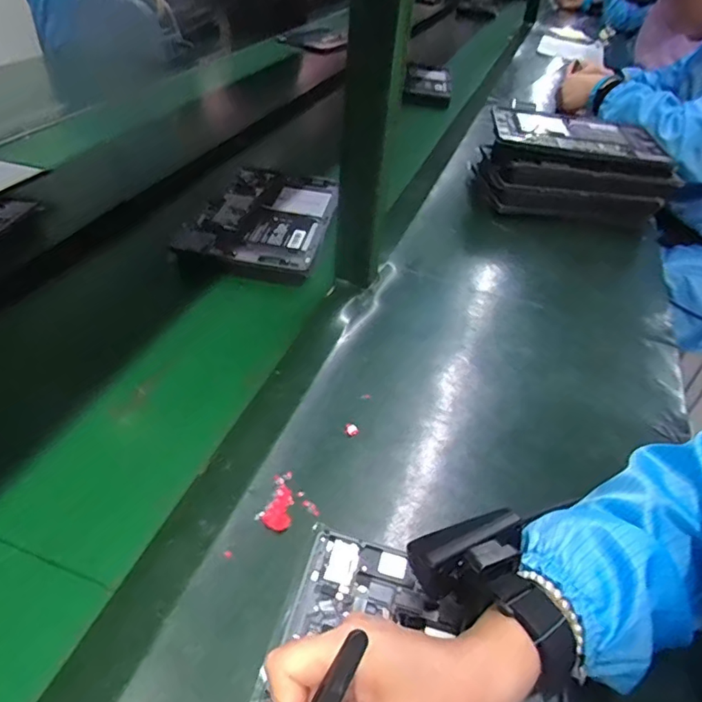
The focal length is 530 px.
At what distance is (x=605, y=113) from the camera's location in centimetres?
104.6

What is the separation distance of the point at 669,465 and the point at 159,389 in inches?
16.25

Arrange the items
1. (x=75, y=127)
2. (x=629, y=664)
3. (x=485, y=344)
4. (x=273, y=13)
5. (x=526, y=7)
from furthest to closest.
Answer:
(x=526, y=7), (x=273, y=13), (x=75, y=127), (x=485, y=344), (x=629, y=664)

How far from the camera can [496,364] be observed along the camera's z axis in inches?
21.65

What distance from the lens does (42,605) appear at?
346mm

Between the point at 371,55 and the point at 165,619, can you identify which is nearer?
the point at 165,619

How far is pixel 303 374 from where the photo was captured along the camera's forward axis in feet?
1.680

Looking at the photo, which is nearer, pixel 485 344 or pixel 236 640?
pixel 236 640

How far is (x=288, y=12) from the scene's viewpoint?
1753mm

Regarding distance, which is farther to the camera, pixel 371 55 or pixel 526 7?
pixel 526 7

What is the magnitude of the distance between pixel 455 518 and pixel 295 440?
0.472ft

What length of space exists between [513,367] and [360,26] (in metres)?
0.346

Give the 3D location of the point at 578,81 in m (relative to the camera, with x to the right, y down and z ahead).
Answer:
(0.495, -0.586, 1.159)

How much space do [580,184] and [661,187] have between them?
0.122 meters

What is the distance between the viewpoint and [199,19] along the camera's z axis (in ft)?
5.134

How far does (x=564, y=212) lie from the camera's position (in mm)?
798

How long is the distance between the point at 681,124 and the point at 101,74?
135.2 cm

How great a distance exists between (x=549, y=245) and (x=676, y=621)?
0.578 metres

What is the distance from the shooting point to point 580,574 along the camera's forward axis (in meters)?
0.293

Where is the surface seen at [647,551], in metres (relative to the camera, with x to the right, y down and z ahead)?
(0.163, 0.110, 0.293)

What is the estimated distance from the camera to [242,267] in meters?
0.620

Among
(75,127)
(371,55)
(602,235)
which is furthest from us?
(75,127)

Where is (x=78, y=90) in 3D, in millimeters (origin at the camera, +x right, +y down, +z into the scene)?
(-741, -707, 1450)
